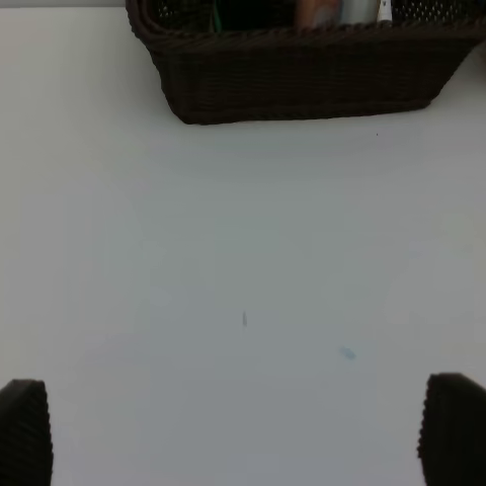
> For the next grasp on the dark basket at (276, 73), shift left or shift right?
right
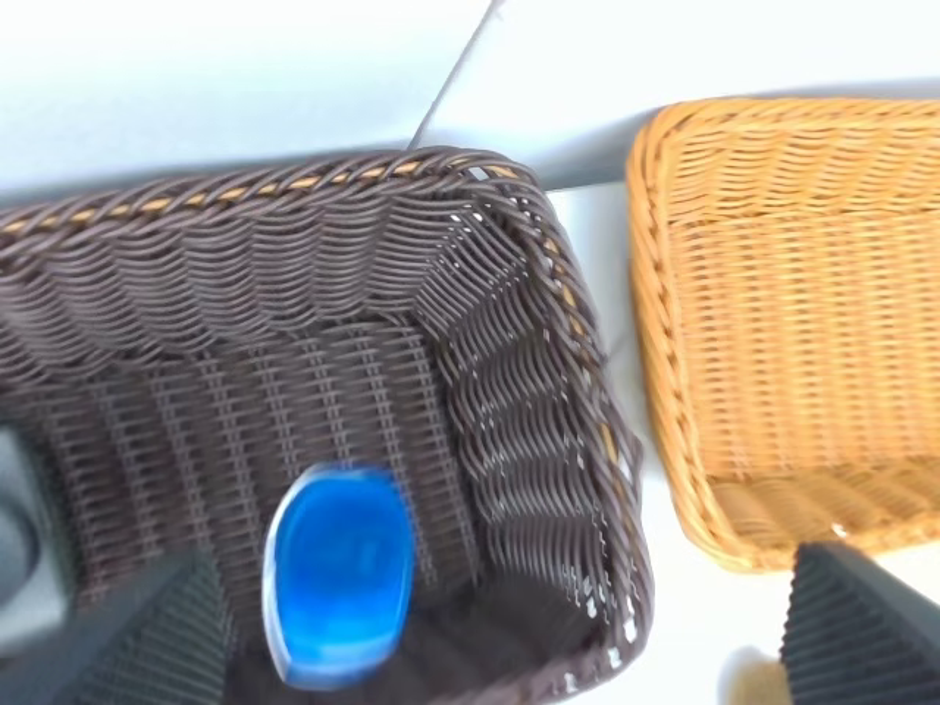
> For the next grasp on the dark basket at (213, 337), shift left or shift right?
left
